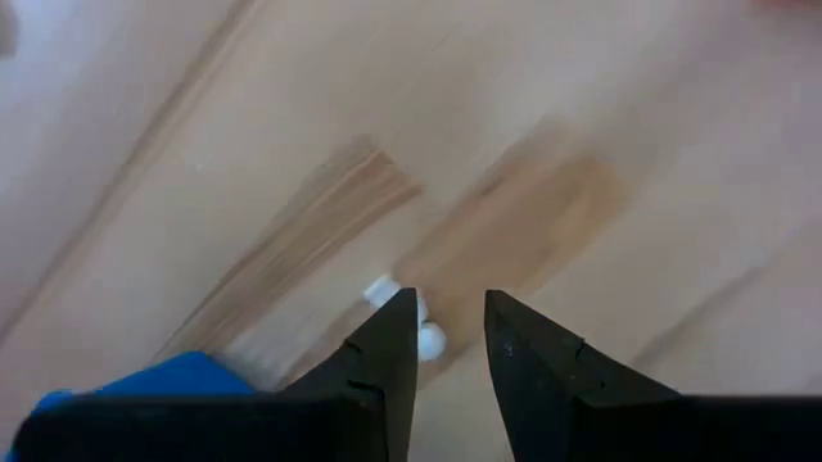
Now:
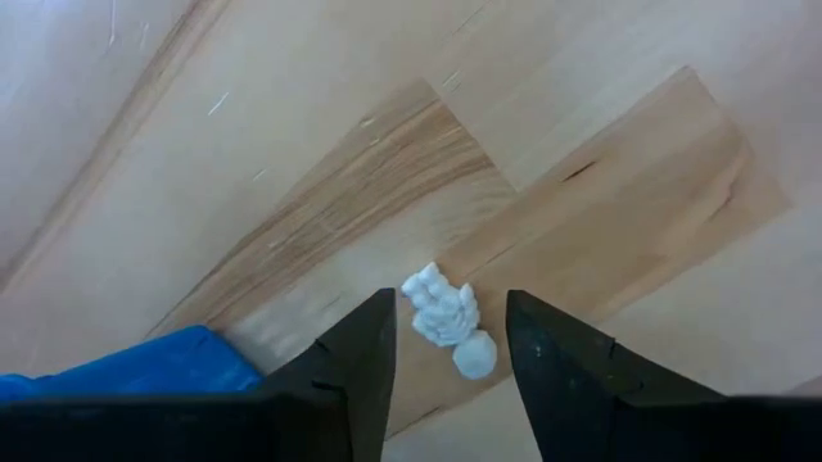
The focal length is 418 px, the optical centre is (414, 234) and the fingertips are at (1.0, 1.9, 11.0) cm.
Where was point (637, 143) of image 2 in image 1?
[526, 165]
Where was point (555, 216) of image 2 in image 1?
[475, 225]
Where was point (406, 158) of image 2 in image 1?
[358, 192]
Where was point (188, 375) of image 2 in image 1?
[195, 391]
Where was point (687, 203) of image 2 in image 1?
[564, 206]
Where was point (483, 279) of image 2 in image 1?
[427, 281]
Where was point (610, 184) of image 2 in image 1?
[511, 196]
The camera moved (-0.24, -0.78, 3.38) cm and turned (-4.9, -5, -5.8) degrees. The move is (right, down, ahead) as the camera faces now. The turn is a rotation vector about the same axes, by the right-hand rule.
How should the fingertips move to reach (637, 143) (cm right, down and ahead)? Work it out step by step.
Match in image 1: (526, 165)
Lens distortion: small
Without the rotation = (526, 165) rotated by (4.9, 5, 5.8) degrees = (577, 139)
Parallax in x = 577 - 637 = -60 px
Pixels from centre = 577 - 414 = 163 px
Depth = (focal length * move right - pixels from centre * move ahead) / parallax = (418 * (-0.24) - 163 * 3.38) / (-60) = (-100.32 - 550.94) / (-60) = -651.26 / (-60) = 10.9 cm
Right of the camera = (x - centre x) * depth / focal length = (637 - 414) * 10.9 / 418 = 5.8 cm
Down from the camera = (y - centre y) * depth / focal length = (143 - 234) * 10.9 / 418 = -2.4 cm
Offset = (right, down, depth) - fingertips = (5.8, -2.4, 10.9) - (1.0, 1.9, 11.0) = (4.8, -4.3, -0.1) cm
Between the fingers? no
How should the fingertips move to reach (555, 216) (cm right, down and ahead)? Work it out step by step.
Match in image 1: (475, 225)
Lens distortion: small
Without the rotation = (475, 225) rotated by (4.9, 5, 5.8) degrees = (516, 197)
Parallax in x = 516 - 555 = -39 px
Pixels from centre = 516 - 414 = 102 px
Depth = (focal length * move right - pixels from centre * move ahead) / parallax = (418 * (-0.24) - 102 * 3.38) / (-39) = (-100.32 - 344.76) / (-39) = -445.08 / (-39) = 11.4 cm
Right of the camera = (x - centre x) * depth / focal length = (555 - 414) * 11.4 / 418 = 3.8 cm
Down from the camera = (y - centre y) * depth / focal length = (216 - 234) * 11.4 / 418 = -0.5 cm
Offset = (right, down, depth) - fingertips = (3.8, -0.5, 11.4) - (1.0, 1.9, 11.0) = (2.8, -2.4, 0.4) cm
Between the fingers? no
